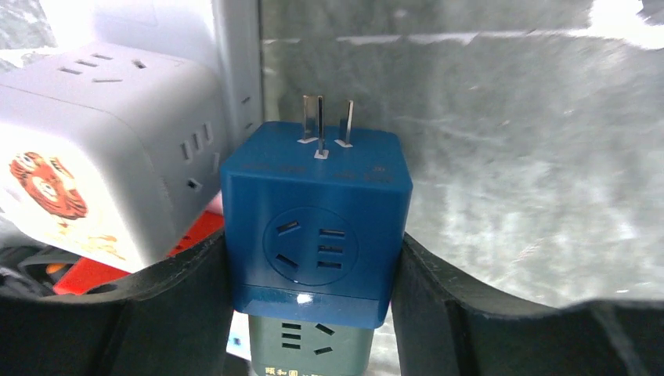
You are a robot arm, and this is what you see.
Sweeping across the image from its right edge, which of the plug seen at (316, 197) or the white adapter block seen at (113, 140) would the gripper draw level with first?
the plug
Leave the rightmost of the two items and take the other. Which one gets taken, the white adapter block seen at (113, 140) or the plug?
the white adapter block
